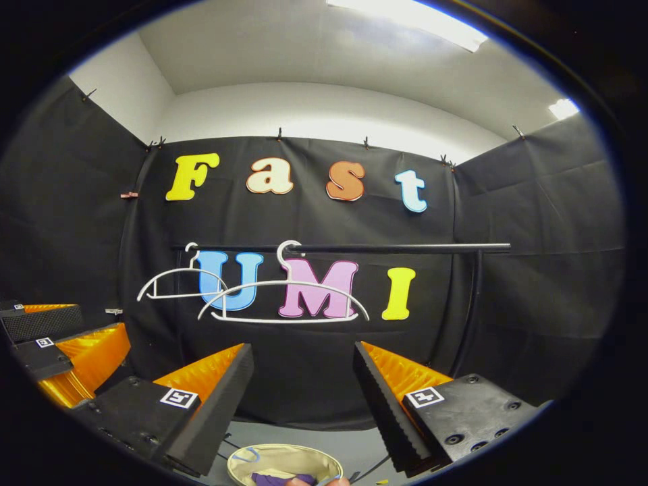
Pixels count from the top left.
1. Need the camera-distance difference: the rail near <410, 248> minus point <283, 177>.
-664 mm.
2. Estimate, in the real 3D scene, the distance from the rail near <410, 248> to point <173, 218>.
1007 mm.
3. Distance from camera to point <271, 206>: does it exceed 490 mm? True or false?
True.
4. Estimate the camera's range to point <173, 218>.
847 mm.
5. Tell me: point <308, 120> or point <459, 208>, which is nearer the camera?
Point <459, 208>.
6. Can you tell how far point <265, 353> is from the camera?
834 mm.
